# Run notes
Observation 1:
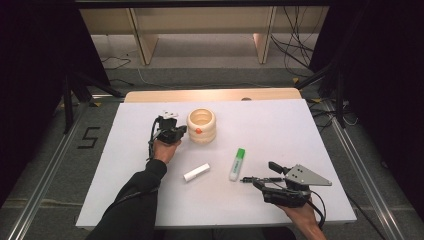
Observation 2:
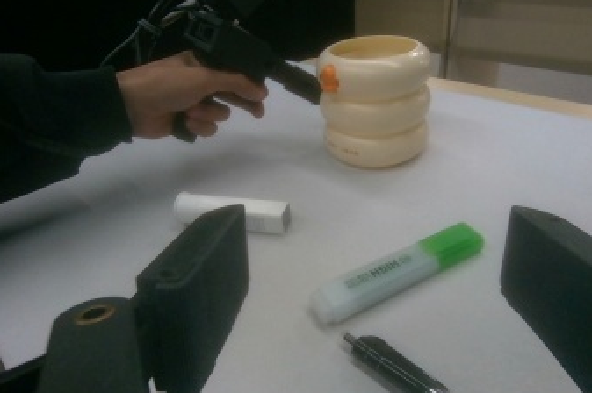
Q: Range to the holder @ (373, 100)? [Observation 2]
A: 0.314 m
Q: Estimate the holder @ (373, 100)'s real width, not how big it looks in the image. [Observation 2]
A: 0.096 m
